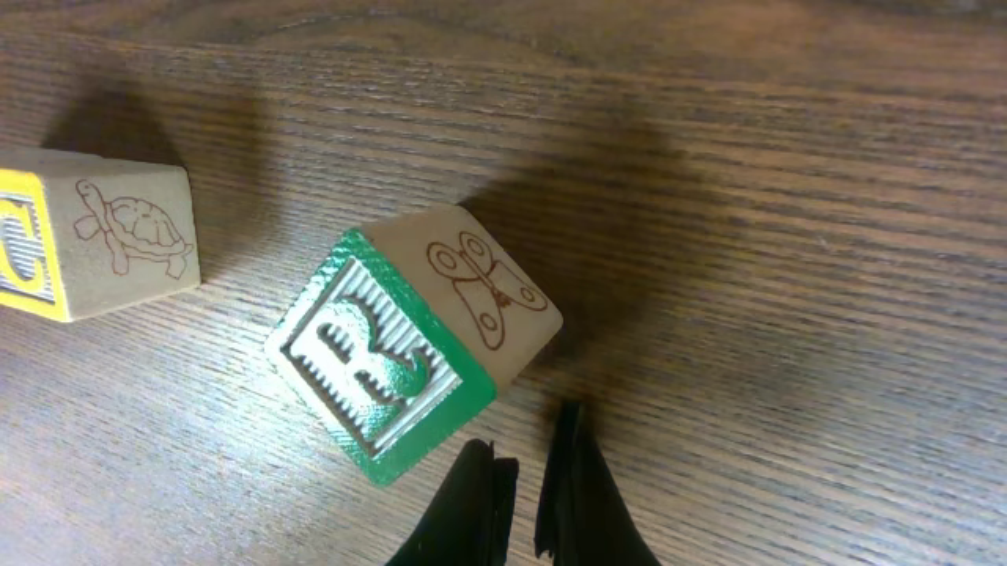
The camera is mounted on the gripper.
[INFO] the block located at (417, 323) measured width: 40 millimeters.
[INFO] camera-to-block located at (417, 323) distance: 67 millimeters.
